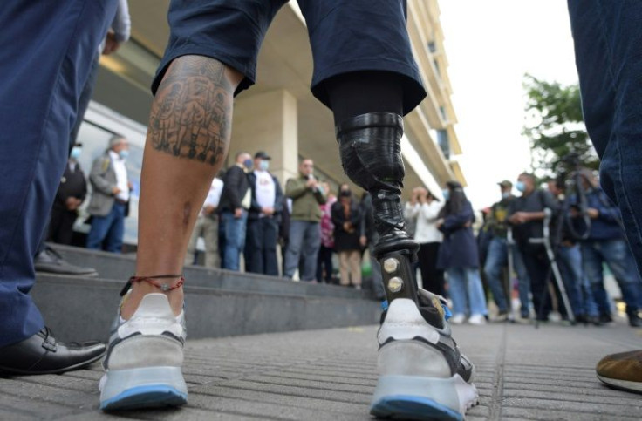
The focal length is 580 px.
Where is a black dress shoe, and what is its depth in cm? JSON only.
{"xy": [58, 265], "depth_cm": 247.7}
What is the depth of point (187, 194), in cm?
161.6
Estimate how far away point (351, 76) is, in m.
1.62
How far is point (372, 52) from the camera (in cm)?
159.5
